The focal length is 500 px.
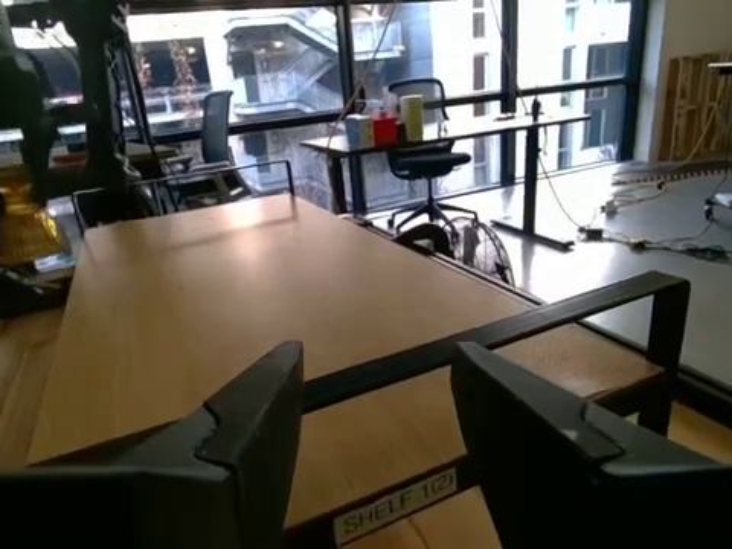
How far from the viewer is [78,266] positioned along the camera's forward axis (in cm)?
34.8

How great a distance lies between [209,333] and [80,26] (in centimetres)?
58.5

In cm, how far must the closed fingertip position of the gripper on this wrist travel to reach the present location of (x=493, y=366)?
2.6

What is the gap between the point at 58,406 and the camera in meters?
0.184

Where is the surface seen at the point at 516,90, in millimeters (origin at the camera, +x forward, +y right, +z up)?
(4270, 1271, 1562)

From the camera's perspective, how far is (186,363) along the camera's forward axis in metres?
0.211

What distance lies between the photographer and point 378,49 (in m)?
3.720

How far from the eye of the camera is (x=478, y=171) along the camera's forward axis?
4.230 m

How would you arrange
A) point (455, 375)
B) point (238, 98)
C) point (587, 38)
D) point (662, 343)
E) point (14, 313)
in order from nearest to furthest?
point (455, 375) → point (662, 343) → point (14, 313) → point (238, 98) → point (587, 38)

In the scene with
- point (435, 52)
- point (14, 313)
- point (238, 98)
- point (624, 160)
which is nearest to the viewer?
point (14, 313)

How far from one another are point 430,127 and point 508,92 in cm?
181.1

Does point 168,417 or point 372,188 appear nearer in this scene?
point 168,417

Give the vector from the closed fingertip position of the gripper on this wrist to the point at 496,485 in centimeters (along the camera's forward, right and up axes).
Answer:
(-2.4, 1.7, -1.7)

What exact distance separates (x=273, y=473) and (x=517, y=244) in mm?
3355

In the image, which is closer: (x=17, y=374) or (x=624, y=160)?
(x=17, y=374)

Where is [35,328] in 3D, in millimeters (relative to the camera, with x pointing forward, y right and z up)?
(592, -412, -68)

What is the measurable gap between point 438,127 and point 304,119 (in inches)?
47.88

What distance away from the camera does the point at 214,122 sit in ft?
10.817

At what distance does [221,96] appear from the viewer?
10.840 ft

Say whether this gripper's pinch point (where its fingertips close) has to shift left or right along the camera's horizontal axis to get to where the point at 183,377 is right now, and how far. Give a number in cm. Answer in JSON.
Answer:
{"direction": "left", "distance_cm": 8.0}

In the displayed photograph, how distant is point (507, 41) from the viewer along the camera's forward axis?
13.650 ft

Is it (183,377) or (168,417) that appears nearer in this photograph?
(168,417)

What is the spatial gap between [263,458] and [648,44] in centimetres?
566.0

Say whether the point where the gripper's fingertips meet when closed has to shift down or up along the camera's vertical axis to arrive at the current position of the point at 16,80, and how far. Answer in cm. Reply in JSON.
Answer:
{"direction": "up", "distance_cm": 19.3}

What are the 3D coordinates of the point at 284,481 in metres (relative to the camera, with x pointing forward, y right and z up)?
(0.085, -0.014, -0.036)

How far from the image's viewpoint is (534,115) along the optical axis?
297.7cm

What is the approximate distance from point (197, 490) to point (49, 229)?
20.92 inches
